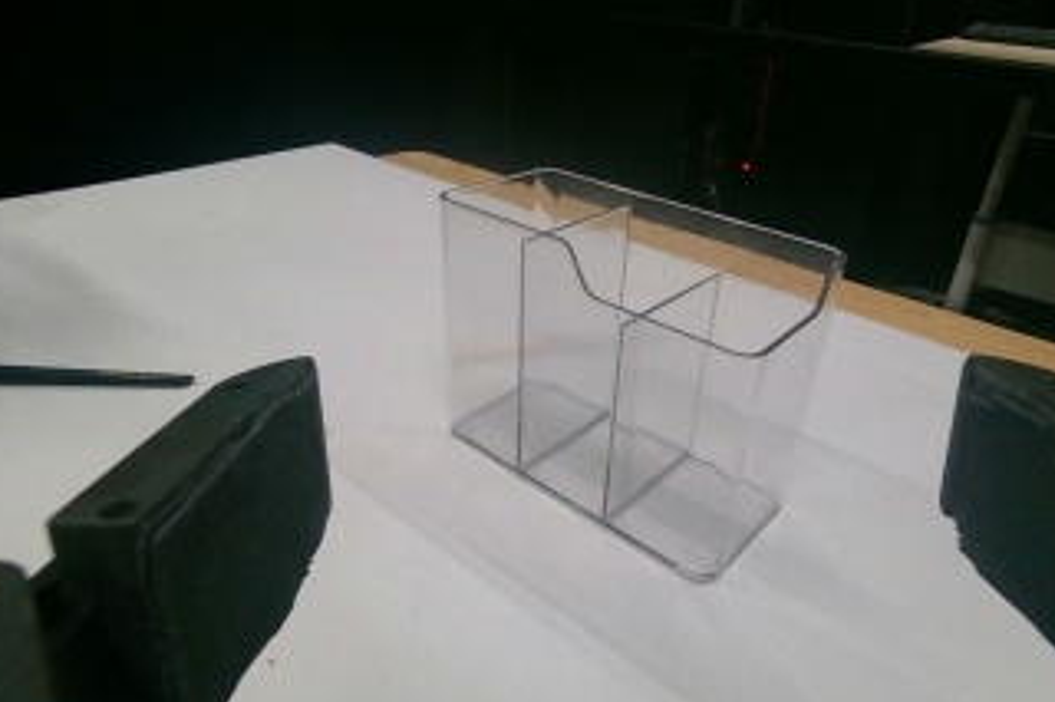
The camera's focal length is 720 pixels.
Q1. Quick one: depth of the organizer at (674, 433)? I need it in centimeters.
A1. 21.7 centimeters

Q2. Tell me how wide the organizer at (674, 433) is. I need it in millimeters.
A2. 132 millimeters

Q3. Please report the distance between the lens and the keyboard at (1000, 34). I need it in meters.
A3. 1.249 meters

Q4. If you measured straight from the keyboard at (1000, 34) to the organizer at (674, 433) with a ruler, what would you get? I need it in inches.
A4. 54.5 inches

